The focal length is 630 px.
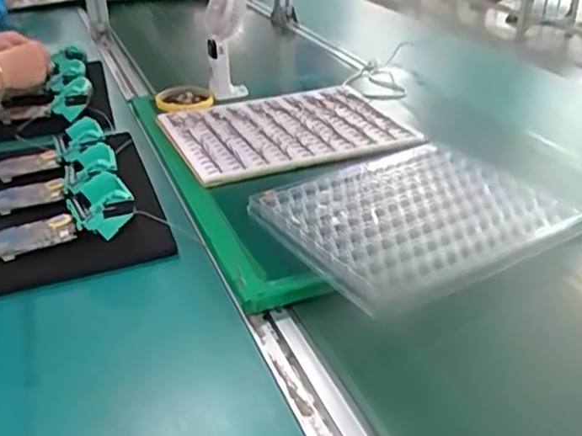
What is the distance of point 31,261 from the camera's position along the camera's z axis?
681 millimetres

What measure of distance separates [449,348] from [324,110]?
0.54 metres

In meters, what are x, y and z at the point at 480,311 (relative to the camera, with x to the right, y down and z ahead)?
(0.173, 0.086, 0.571)

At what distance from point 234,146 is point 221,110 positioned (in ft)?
0.57

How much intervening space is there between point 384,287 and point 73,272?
0.33 m

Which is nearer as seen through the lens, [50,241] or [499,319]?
[499,319]

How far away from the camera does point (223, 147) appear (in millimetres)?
887

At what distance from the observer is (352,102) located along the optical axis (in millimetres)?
1039

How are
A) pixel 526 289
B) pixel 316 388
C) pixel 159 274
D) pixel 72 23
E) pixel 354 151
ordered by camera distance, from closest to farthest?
1. pixel 316 388
2. pixel 526 289
3. pixel 159 274
4. pixel 354 151
5. pixel 72 23

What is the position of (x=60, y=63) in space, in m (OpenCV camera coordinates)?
(-0.499, -0.335, 1.390)

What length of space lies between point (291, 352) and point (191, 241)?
0.21 meters

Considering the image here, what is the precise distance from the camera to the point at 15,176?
86.9 cm

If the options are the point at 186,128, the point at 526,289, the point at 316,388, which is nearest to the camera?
the point at 316,388

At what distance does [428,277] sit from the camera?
1.939 ft

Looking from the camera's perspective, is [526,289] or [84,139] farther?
[84,139]

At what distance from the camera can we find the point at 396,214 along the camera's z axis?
26.64 inches

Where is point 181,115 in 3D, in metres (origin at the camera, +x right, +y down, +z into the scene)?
(-0.175, -0.164, 1.022)

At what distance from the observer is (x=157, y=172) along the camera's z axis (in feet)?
3.00

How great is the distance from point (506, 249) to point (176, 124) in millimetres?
546

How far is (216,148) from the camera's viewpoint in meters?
0.88

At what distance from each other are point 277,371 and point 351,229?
195mm

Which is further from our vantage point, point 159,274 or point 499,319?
point 159,274

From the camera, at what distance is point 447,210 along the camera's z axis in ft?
2.26
